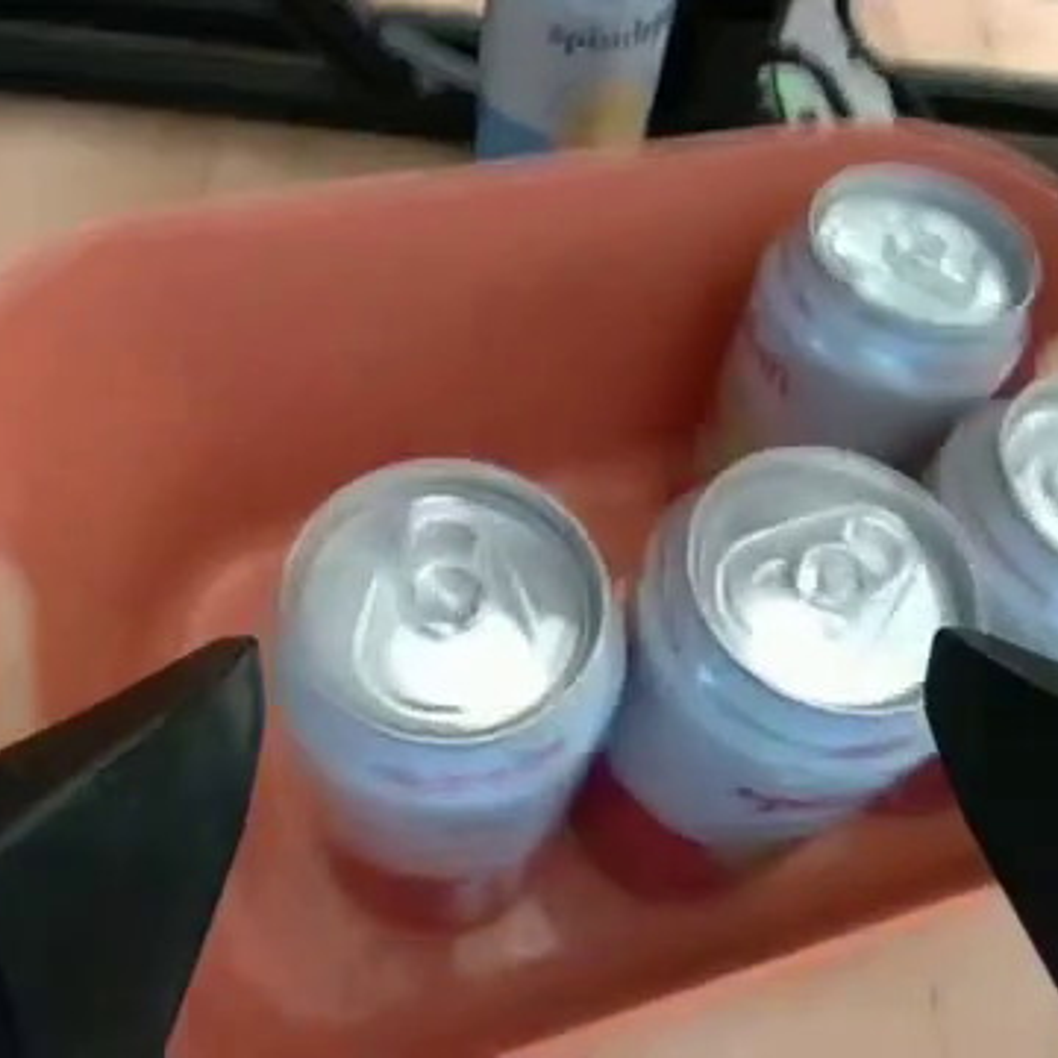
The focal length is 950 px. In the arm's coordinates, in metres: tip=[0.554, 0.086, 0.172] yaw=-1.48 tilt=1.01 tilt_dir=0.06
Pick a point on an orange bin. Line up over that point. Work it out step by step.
Orange bin: pixel (166, 351)
Where the gripper would land: (519, 994)
Error right in the image ≈ -0.095 m
Error up in the image ≈ 0.125 m
Image right, in the arm's axes = (cos(yaw), sin(yaw)) = (cos(-1.48), sin(-1.48)) = (0.091, -0.996)
Image up, in the arm's axes = (-sin(yaw), cos(yaw)) = (0.996, 0.091)
Move = error right × image right + error up × image up = -0.095 × (0.091, -0.996) + 0.125 × (0.996, 0.091) = (0.116, 0.106) m
New position = tip + move = (0.554, 0.086) + (0.116, 0.106) = (0.670, 0.192) m
Length of the move = √(0.116² + 0.106²) = 0.157 m
Lined up to begin with (within 0.02 m)? 0.157 ≥ 0.02, so no
